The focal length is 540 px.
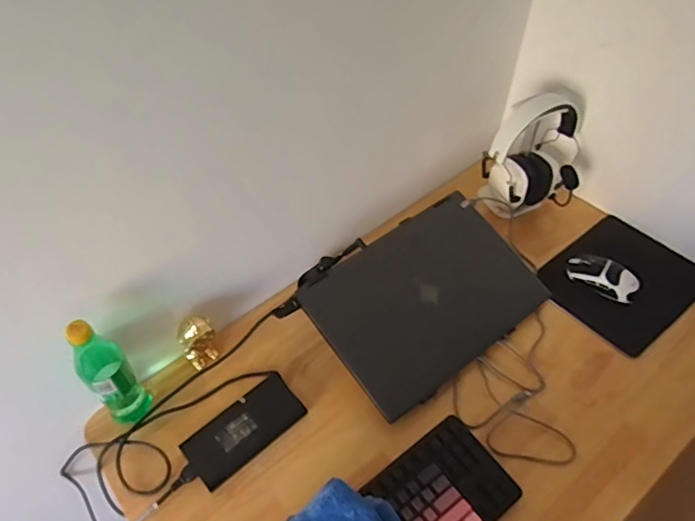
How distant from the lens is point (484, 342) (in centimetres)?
90.5

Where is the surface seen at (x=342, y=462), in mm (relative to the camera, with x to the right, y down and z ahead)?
(-8, 290, 769)

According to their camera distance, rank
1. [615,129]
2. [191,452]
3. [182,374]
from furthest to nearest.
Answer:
1. [615,129]
2. [182,374]
3. [191,452]

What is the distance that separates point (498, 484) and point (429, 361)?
204mm

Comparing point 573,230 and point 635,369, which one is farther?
point 573,230

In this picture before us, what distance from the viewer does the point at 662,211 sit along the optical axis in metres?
1.151

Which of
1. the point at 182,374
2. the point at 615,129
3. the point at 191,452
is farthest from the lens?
the point at 615,129

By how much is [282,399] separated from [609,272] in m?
0.593

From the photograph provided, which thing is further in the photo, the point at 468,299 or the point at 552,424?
the point at 468,299

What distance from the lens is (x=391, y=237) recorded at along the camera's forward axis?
0.922 m

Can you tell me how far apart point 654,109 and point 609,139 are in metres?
0.102

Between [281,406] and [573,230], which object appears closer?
[281,406]

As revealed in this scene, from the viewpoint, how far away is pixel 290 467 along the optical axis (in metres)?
0.764

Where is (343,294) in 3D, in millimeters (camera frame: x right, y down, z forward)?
(-8, 55, 863)

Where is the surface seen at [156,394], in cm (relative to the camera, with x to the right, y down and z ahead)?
(-30.8, 21.6, 84.3)

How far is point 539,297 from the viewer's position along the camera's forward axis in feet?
3.104

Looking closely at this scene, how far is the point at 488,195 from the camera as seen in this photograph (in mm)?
1096

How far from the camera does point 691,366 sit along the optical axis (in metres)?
0.886

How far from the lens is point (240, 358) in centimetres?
88.9

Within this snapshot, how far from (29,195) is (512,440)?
3.858 feet

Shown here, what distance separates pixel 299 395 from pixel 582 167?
72.9 centimetres

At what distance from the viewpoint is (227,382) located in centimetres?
86.3

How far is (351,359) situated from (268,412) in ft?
0.494
